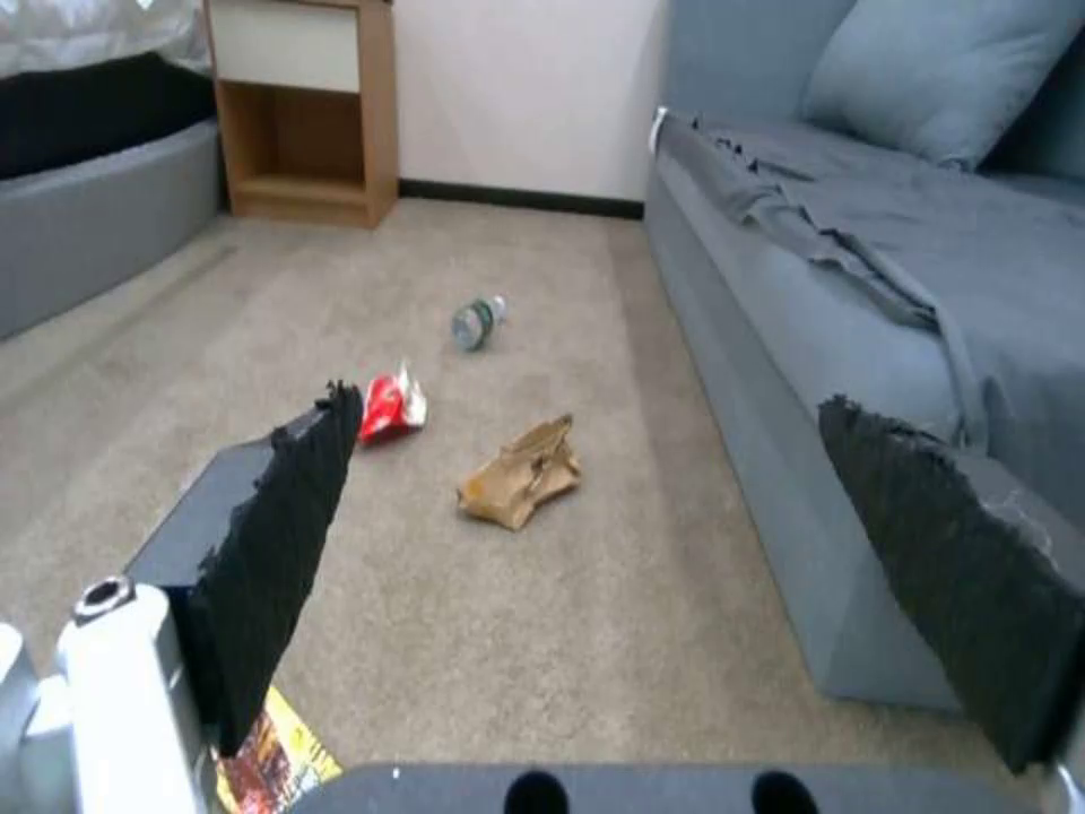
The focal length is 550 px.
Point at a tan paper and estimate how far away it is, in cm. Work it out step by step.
Location: (532, 470)
Edge pixels: (473, 516), (568, 445)
Span in pixels = sqrt((568 - 473)^2 + (516 - 445)^2) = 119 px
Real span ≈ 15.9 cm
Depth = focal length * real span / span in pixels = 550 * 15.9 / 119 = 73.5 cm
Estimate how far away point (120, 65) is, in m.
1.16
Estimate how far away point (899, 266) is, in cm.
51.1
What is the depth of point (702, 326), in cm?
103.3
